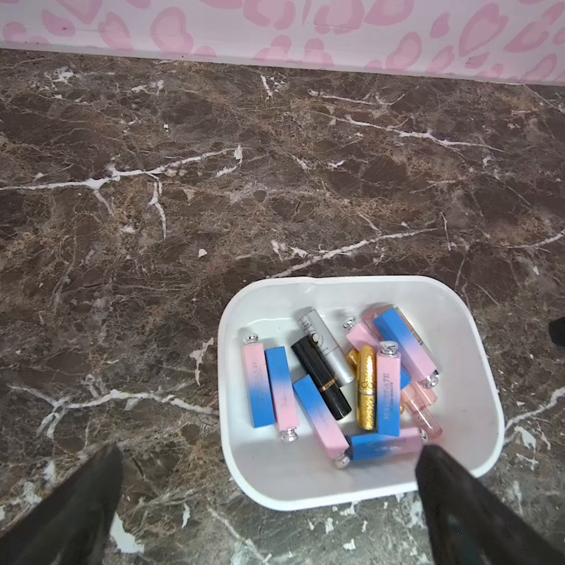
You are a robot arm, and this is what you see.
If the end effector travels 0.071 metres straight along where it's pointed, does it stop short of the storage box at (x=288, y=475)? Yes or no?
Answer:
yes
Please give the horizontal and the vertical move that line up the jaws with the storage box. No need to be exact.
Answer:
0.02 metres right and 0.18 metres down
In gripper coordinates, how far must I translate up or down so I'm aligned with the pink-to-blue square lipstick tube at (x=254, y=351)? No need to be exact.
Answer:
0.10 metres down
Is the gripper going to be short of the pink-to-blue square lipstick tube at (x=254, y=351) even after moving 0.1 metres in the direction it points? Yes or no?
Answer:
yes
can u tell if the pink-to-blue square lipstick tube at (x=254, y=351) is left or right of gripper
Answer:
left
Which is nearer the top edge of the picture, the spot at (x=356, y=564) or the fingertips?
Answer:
the fingertips
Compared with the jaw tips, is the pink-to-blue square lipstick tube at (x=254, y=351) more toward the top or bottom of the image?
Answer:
top
